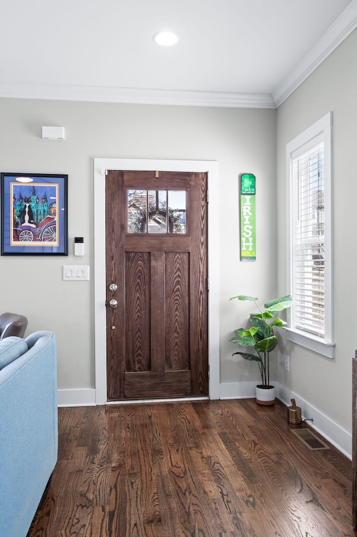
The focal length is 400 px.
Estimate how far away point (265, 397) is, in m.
3.385
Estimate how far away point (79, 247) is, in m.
3.420
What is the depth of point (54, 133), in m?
3.375
